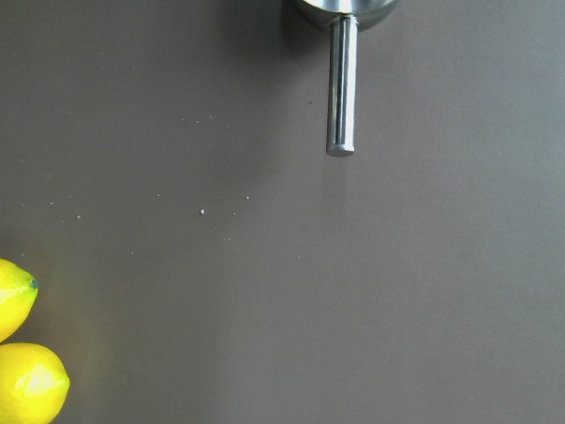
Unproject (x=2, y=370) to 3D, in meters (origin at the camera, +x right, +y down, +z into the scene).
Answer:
(-0.187, 0.105, 0.285)

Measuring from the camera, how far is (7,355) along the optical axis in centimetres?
29.5

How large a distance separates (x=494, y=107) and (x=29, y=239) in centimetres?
38.5

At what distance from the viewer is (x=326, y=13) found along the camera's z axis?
0.300 metres

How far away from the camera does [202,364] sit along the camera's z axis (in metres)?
0.341

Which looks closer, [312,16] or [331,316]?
[312,16]

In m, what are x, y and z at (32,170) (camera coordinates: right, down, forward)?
(-0.201, -0.033, 0.345)

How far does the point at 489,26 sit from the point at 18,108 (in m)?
0.384

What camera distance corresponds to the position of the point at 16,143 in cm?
34.6

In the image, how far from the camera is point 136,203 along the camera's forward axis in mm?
344

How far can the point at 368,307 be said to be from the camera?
0.342 metres

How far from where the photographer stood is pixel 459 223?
34.4 centimetres

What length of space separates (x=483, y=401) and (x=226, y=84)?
12.64 inches

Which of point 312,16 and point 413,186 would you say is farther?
point 413,186

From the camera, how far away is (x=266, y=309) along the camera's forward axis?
0.342 meters

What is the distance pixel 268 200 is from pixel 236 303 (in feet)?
0.280

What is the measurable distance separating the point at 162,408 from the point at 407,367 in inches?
7.68

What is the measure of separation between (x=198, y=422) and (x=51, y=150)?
246mm

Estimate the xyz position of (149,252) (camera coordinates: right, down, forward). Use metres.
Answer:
(-0.106, 0.032, 0.343)

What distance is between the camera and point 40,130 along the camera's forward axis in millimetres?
346

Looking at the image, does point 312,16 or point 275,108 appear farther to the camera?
point 275,108
